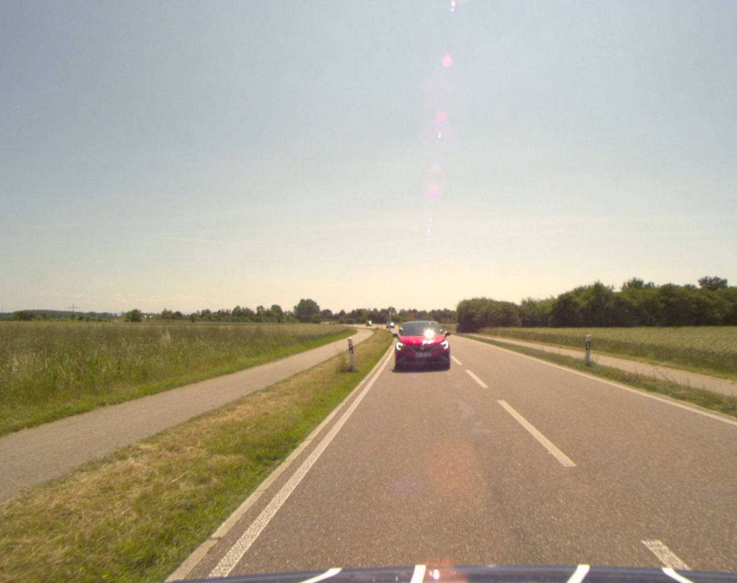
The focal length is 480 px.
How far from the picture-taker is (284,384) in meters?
14.7

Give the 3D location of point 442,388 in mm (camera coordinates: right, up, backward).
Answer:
(1909, -2422, -11826)

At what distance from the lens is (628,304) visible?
2741 inches

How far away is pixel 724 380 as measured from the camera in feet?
49.3

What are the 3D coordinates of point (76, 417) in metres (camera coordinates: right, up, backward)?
(-6.09, -2.70, -10.82)

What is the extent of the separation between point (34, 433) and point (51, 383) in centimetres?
397

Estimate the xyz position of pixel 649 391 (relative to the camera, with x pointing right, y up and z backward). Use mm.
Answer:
(6003, -2120, -9516)

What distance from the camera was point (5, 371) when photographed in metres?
12.6

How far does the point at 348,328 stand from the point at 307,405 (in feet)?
209

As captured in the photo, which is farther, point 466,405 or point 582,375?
point 582,375

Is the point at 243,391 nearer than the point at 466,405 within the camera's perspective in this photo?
No

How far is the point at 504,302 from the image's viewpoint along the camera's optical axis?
7425 centimetres

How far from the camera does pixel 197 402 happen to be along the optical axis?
12.7 m

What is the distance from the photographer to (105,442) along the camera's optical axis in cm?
868

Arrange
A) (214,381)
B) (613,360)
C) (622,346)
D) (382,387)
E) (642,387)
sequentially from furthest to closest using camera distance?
(622,346) > (613,360) > (214,381) > (382,387) > (642,387)

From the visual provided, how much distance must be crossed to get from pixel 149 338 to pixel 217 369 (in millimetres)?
11587

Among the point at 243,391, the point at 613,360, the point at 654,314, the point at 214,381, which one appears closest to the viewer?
the point at 243,391

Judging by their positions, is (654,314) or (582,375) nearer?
(582,375)

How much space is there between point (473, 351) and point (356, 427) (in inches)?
673

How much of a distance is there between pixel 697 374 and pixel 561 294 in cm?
5872

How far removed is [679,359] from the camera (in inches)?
774

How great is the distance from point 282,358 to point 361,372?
11.3 meters

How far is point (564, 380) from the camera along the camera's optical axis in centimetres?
1206
